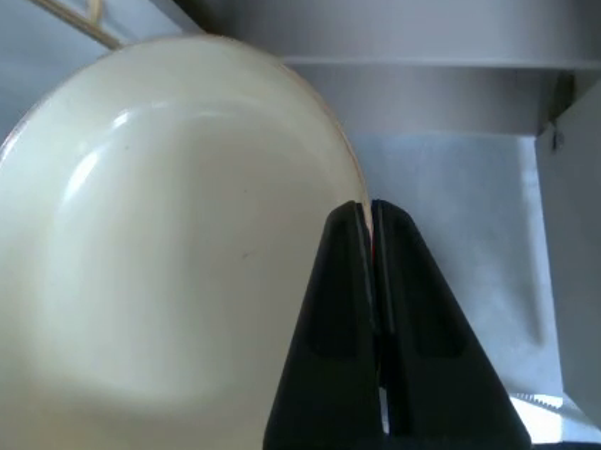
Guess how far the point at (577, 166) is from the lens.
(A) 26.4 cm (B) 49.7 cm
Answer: B
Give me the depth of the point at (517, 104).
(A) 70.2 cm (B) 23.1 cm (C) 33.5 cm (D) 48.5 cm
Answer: A
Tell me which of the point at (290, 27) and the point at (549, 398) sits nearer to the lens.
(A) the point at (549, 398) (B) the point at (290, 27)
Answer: B
